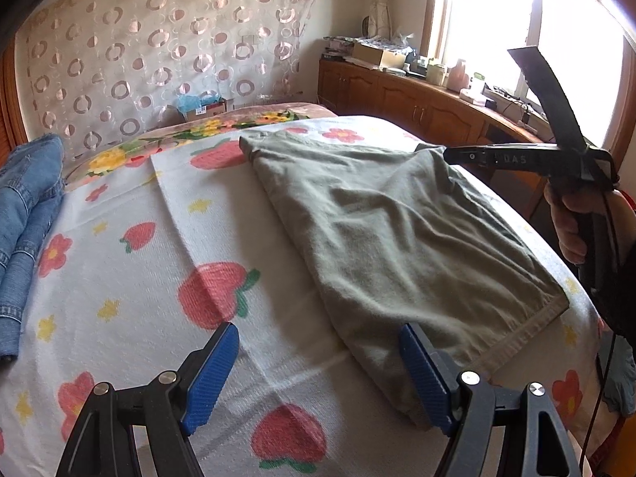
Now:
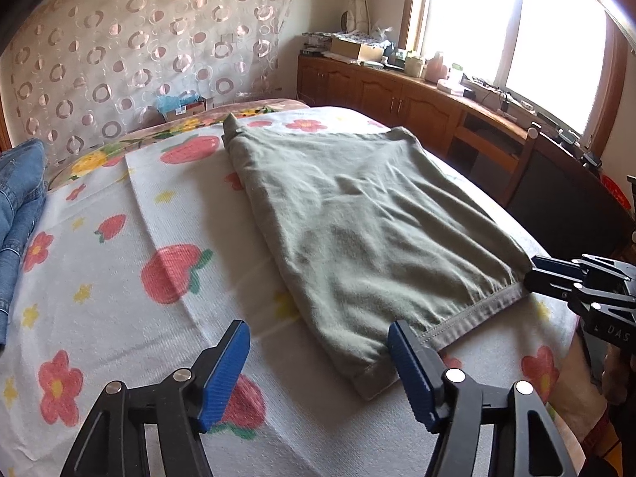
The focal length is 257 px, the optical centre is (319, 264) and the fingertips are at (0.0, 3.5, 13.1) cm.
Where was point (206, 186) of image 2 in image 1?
[238, 196]
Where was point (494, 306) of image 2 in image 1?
[531, 330]
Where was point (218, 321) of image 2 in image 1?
[273, 352]
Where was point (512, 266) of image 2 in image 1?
[542, 289]
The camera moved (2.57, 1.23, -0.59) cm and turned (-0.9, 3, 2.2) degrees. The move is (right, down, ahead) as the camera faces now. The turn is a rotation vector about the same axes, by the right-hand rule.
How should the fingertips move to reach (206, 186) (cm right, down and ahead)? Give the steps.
In image 1: (238, 196)
Lens distortion: too large to triangulate
Estimated depth ≈ 20.3 cm
Right of the camera ≈ -10.0 cm
Down from the camera ≈ -6.9 cm
From the fingertips = (right, down, depth) − fingertips = (-10.0, -6.9, 20.3) − (0.0, 3.5, 13.1) = (-10.0, -10.4, 7.2) cm
Would closing now pinch that exact spot? no
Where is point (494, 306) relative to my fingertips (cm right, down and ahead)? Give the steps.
In image 1: (531, 330)
Lens distortion: too large to triangulate
Estimated depth ≈ 14.2 cm
Right of the camera ≈ 11.8 cm
Down from the camera ≈ 2.8 cm
From the fingertips = (right, down, depth) − fingertips = (11.8, 2.8, 14.2) − (0.0, 3.5, 13.1) = (11.8, -0.7, 1.1) cm
Would closing now pinch that exact spot? no
